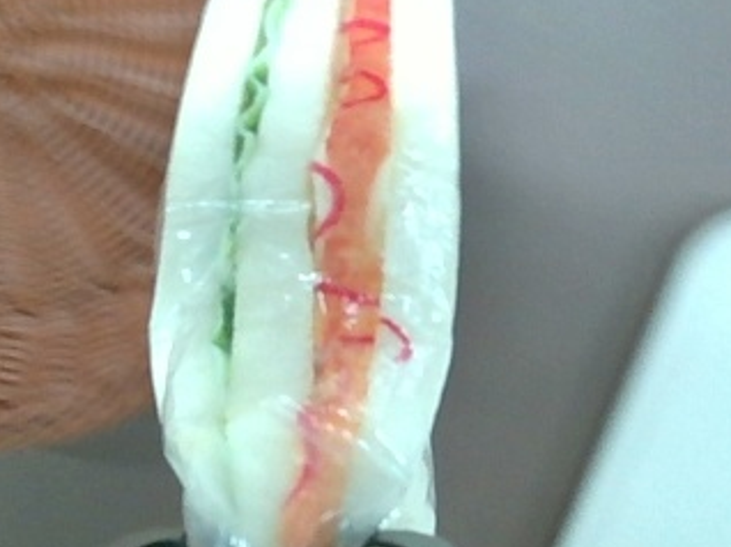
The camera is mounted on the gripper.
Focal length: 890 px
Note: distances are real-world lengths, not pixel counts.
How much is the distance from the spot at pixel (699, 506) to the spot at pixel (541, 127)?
Around 17.6 centimeters

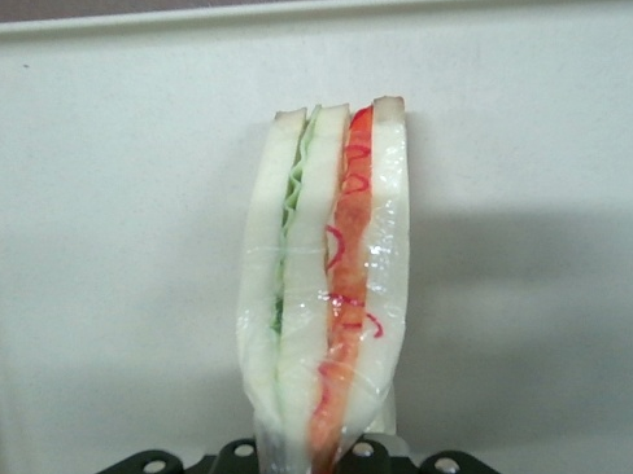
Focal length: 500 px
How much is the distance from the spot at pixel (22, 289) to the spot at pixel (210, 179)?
Around 10.0 centimeters

